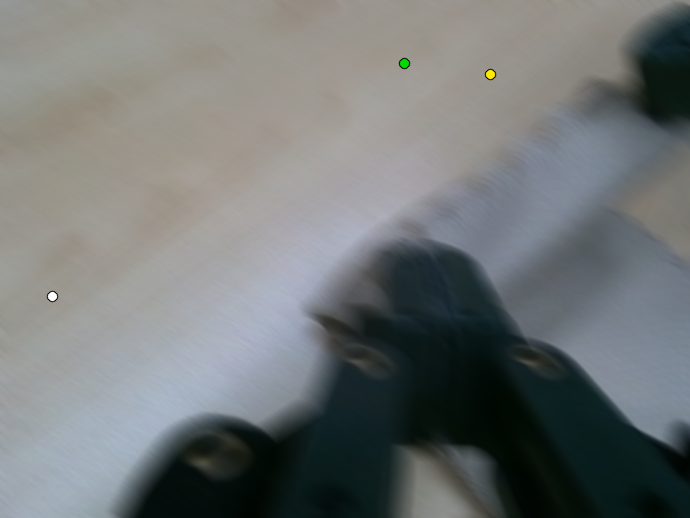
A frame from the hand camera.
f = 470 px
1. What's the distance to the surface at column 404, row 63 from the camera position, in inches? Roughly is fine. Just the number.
9
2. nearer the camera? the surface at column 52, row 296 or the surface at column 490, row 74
surface at column 52, row 296
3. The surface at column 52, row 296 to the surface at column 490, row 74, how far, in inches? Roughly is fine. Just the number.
8
